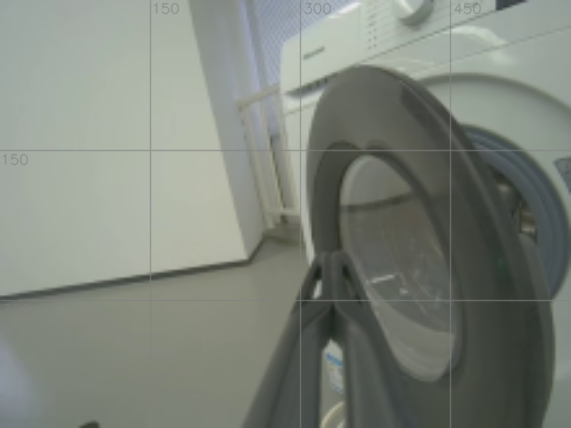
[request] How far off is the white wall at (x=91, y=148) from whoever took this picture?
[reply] It's roughly 5.2 feet from the lens.
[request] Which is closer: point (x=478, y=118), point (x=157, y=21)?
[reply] Point (x=478, y=118) is nearer.
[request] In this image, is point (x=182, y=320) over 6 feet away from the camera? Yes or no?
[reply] No.
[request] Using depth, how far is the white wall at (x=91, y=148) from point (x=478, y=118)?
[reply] The distance is about 5.8 feet.
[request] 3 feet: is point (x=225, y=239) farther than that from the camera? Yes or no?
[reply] Yes.
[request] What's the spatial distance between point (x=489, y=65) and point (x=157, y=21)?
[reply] Somewhere around 5.1 feet.
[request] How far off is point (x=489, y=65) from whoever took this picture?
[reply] Maybe 0.9 feet.
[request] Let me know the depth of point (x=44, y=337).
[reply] The camera is 4.3 feet from point (x=44, y=337).
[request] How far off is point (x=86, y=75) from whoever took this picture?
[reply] It's roughly 4.9 feet from the lens.
